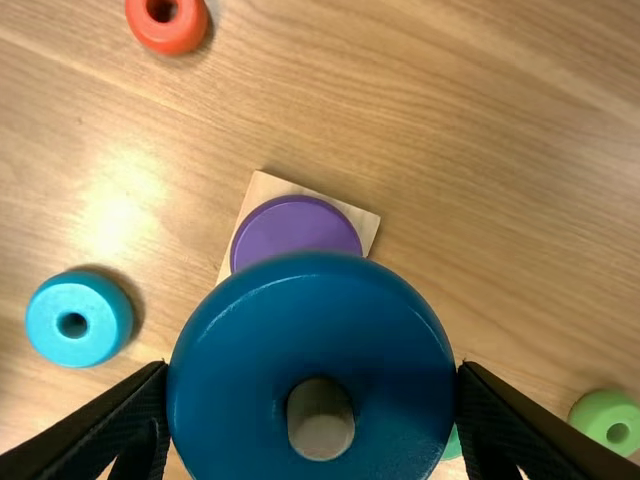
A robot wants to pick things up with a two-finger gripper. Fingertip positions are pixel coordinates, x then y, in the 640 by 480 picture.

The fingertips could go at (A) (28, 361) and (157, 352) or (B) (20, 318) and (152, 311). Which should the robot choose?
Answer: B

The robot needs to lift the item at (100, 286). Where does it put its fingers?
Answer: [[39, 264], [131, 361]]

